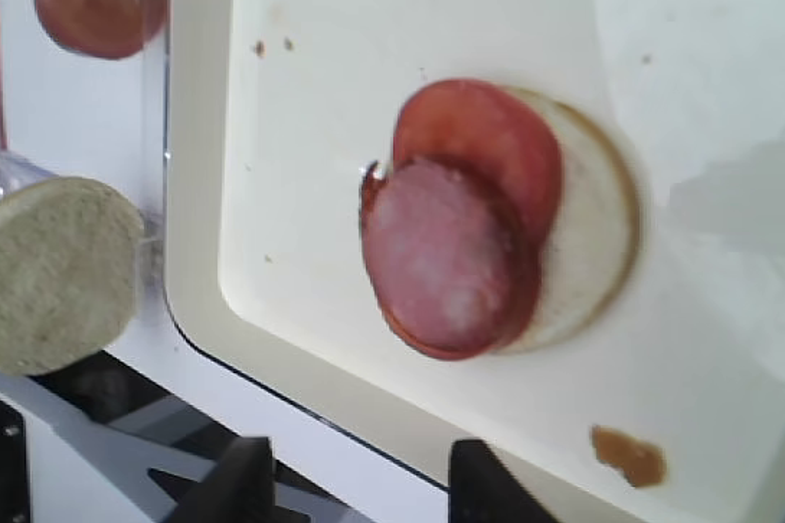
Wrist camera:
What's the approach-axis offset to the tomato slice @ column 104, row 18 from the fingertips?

0.193 m in the pointing direction.

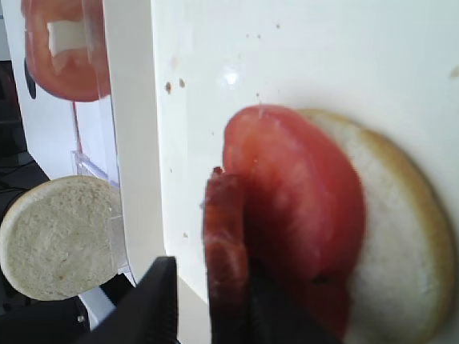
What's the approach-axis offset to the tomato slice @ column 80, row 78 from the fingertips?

0.139 m in the pointing direction.

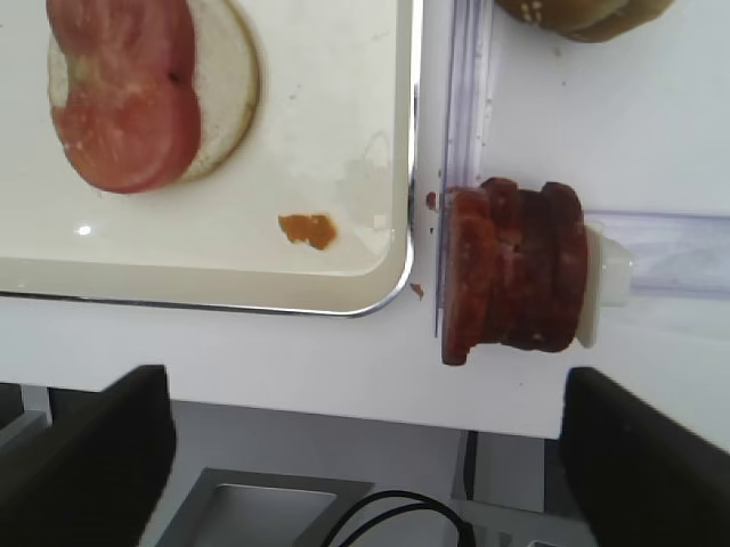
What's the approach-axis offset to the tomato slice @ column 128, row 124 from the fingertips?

0.125 m in the pointing direction.

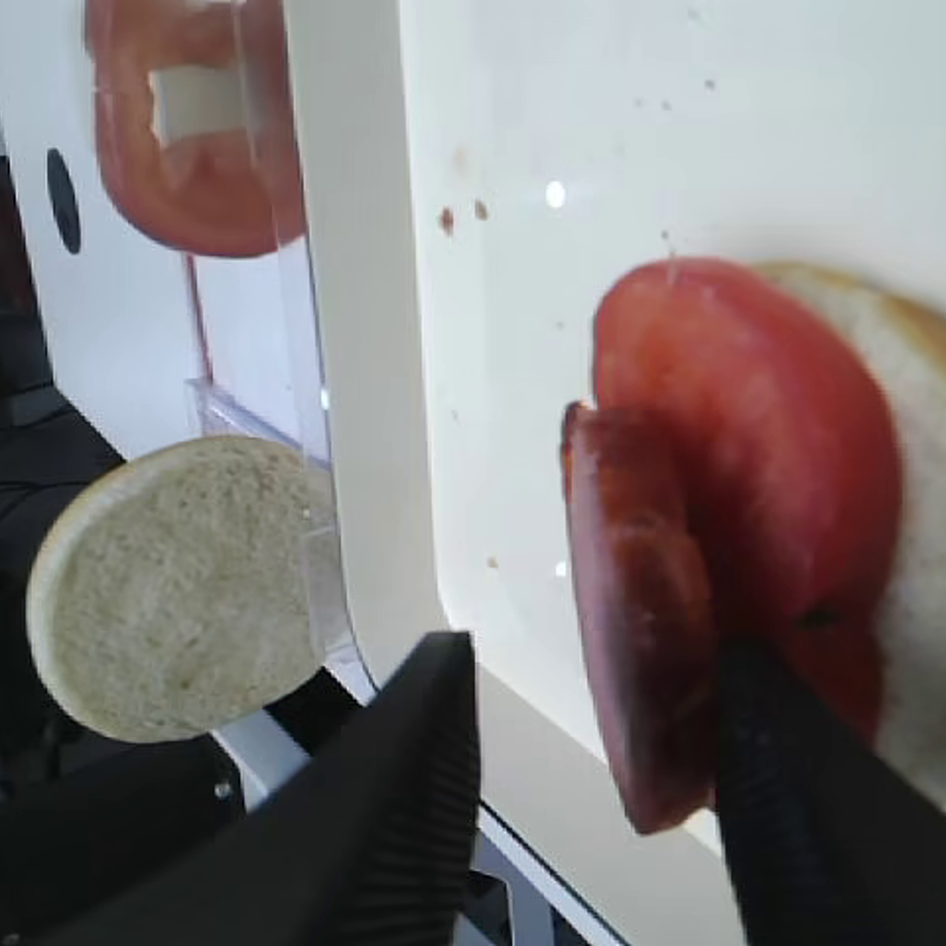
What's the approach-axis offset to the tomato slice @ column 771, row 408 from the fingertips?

0.020 m in the pointing direction.

